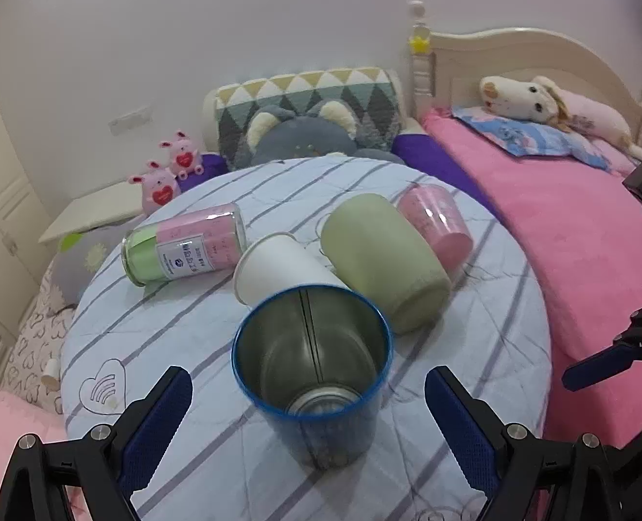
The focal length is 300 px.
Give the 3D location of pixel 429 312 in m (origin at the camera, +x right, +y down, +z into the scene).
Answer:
(0.085, 0.040, 0.221)

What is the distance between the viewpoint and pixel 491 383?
0.616ft

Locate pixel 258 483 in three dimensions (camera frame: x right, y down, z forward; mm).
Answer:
(-40, 147, 156)

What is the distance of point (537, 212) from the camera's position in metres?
0.579

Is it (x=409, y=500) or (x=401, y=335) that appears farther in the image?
(x=401, y=335)

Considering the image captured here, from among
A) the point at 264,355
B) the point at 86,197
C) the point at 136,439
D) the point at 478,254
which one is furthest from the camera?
the point at 86,197

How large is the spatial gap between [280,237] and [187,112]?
122.2 centimetres

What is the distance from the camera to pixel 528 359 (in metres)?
0.197

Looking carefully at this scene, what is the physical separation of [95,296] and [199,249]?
0.181 metres

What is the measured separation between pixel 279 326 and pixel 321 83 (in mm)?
1072

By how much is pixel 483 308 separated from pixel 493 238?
11.0 centimetres

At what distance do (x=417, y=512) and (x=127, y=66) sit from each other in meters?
1.588

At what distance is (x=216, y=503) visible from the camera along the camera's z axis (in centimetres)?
14.3

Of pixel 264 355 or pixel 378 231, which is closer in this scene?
pixel 264 355

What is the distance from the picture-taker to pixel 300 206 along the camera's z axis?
39.6cm

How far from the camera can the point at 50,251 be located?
1.108 m

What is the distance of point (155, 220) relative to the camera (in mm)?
423

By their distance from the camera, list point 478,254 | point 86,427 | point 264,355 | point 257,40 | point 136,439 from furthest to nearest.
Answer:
point 257,40 → point 478,254 → point 86,427 → point 264,355 → point 136,439

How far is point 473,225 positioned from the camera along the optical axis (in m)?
0.330

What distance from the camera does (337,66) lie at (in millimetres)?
1023

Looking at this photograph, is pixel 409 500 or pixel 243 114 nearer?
pixel 409 500

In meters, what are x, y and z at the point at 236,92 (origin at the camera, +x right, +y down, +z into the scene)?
(-0.310, -0.648, 0.988)

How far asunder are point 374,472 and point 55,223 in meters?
1.833
